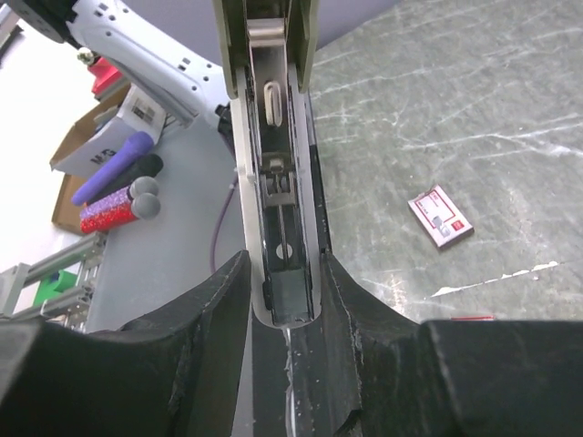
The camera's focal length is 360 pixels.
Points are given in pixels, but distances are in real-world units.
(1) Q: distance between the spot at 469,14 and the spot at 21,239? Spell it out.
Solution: two hundred forty-eight centimetres
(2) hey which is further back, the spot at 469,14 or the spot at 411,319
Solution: the spot at 469,14
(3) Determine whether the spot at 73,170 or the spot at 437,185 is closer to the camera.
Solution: the spot at 437,185
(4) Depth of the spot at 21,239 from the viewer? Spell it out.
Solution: two hundred eight centimetres
